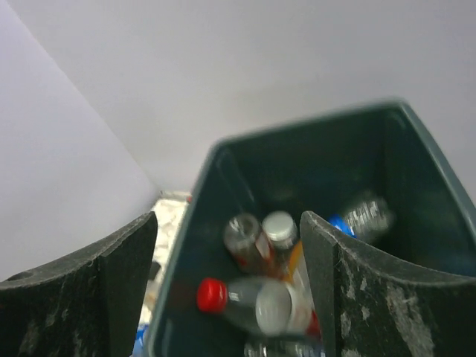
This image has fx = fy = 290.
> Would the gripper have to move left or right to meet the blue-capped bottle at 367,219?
right
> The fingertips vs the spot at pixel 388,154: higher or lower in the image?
Lower.
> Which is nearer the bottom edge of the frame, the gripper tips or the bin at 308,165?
The gripper tips.
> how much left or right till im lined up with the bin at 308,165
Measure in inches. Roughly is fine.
right by 4
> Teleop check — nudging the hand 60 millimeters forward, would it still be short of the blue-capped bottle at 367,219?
Yes.
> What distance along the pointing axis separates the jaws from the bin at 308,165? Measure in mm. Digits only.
226
